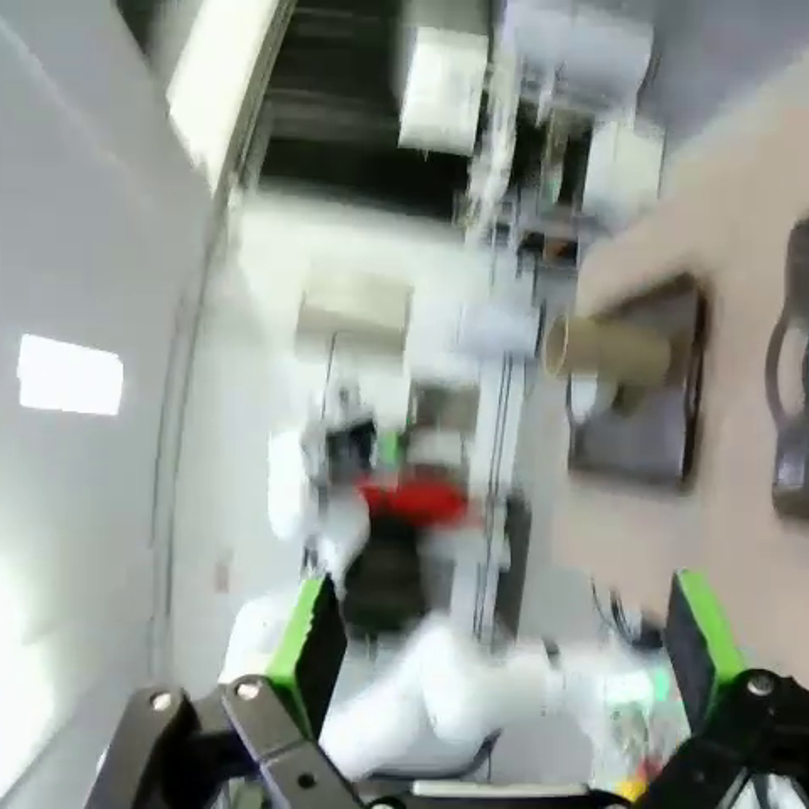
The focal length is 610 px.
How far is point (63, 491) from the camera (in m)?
2.079
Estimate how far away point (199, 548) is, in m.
3.742
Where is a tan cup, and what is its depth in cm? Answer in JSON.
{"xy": [627, 354], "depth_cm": 77.3}
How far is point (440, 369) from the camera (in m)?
4.316
